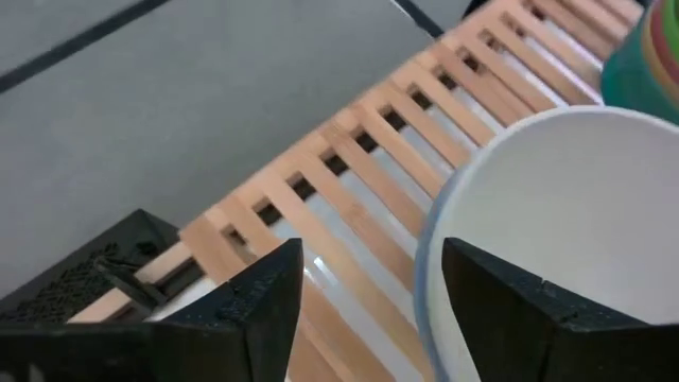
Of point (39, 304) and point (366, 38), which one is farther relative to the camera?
point (366, 38)

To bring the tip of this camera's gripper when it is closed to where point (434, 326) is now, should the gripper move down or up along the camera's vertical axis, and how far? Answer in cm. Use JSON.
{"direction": "down", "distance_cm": 3.3}

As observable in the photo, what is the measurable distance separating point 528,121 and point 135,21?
1.732 meters

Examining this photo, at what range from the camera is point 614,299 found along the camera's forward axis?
0.187 metres

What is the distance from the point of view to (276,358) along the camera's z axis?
3.07 inches

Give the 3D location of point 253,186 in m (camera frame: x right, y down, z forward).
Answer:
(-0.058, -0.005, 0.225)

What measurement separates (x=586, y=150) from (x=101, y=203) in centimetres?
137.9

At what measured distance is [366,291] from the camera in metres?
0.214

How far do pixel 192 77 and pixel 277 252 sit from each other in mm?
1465

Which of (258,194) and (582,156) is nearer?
(582,156)

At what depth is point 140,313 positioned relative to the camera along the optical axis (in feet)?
1.119

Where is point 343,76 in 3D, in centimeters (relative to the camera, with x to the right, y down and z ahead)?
(0.4, -47.6, 139.2)

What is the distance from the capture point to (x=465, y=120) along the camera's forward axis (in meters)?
0.263

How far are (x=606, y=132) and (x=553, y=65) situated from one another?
151mm

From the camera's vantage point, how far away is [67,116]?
4.171 ft

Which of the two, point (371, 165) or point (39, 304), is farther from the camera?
point (39, 304)

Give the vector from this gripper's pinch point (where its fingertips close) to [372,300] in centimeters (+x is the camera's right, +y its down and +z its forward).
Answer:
(0.9, 4.7, 10.3)

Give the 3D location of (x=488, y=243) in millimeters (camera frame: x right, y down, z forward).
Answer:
(78, 26, 182)

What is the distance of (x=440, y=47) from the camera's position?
11.17 inches

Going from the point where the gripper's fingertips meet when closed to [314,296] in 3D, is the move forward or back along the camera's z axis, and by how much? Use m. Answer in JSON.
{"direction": "forward", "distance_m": 0.101}

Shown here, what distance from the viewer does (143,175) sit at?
121.2 centimetres

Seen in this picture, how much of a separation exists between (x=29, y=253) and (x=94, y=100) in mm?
589

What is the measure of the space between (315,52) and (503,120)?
4.266 feet

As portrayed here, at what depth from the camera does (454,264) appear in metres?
0.097

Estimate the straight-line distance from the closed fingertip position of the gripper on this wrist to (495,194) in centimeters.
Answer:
9.9

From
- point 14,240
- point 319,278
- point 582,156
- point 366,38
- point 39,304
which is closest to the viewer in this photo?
point 582,156

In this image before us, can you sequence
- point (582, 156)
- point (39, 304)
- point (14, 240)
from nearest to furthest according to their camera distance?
point (582, 156), point (39, 304), point (14, 240)
